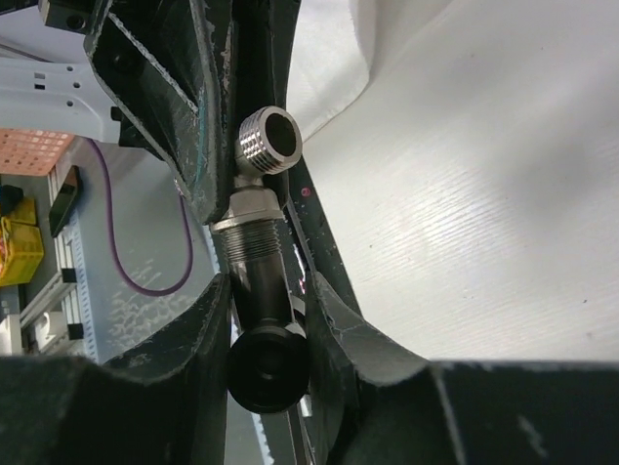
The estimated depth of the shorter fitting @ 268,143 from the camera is 0.126 meters.
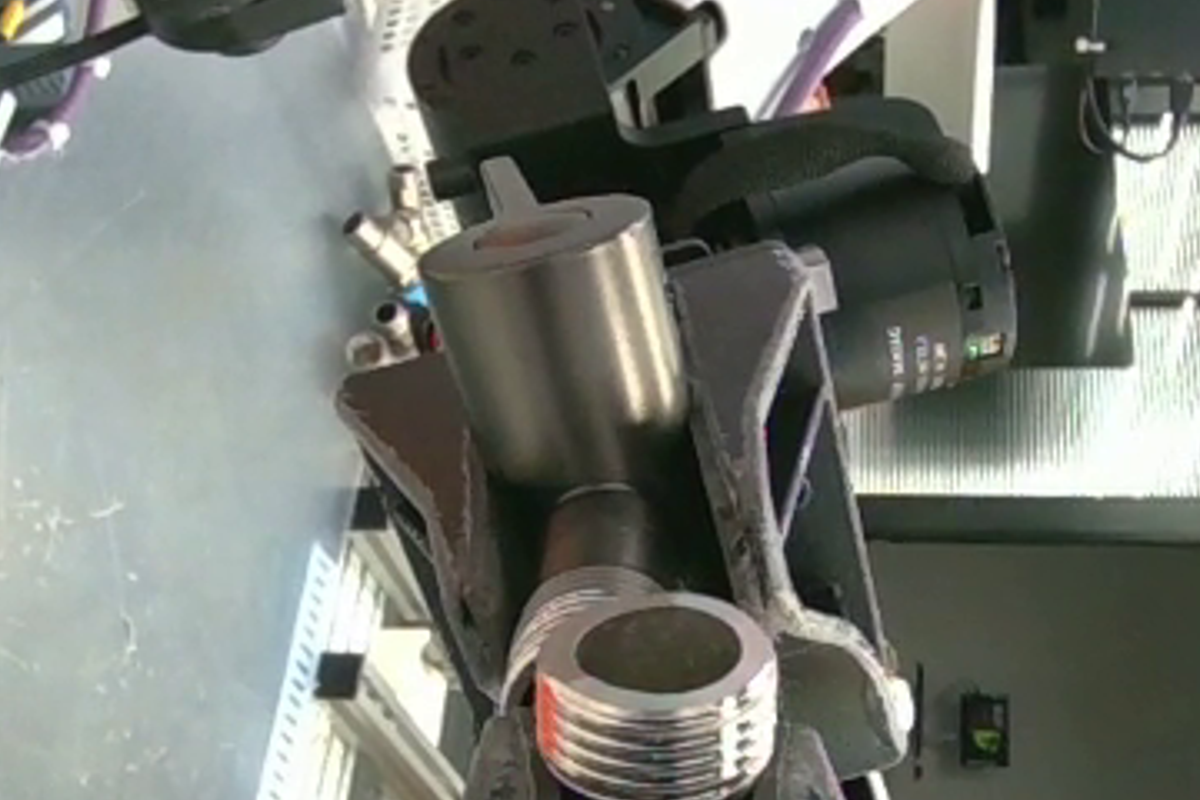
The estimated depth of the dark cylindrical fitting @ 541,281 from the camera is 0.168 meters.
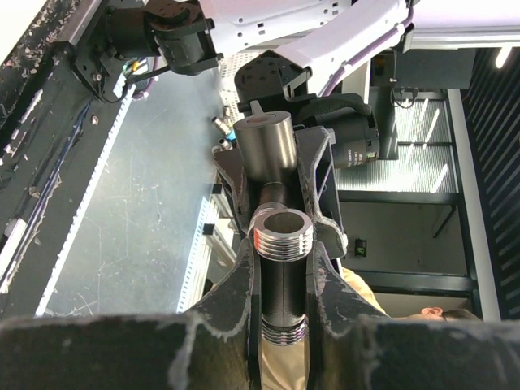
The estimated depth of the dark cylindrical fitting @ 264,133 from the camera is 0.167 meters.
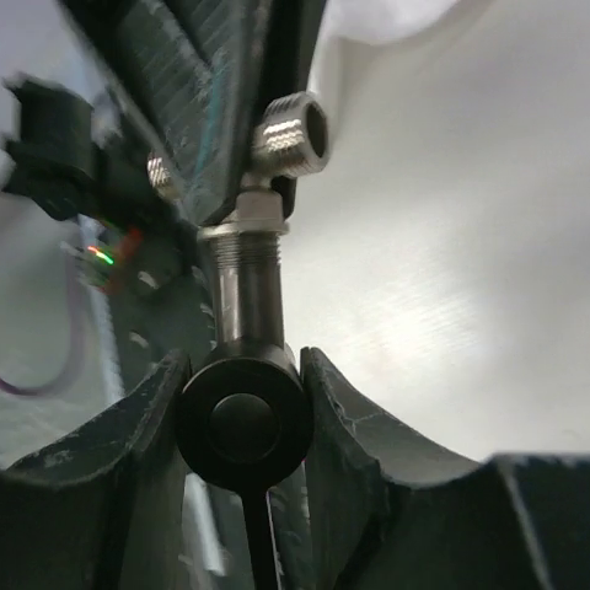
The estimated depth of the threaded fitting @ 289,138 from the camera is 0.130 meters.
